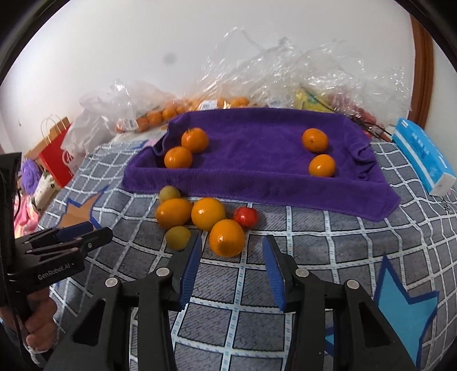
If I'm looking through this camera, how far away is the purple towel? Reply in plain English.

Close to 24.8 cm.

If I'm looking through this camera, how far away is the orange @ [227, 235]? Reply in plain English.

Close to 14.6 cm.

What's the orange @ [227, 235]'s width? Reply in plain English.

Just about 3.1 cm.

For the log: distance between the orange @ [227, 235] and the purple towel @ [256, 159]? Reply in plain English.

Estimated: 13.8 cm.

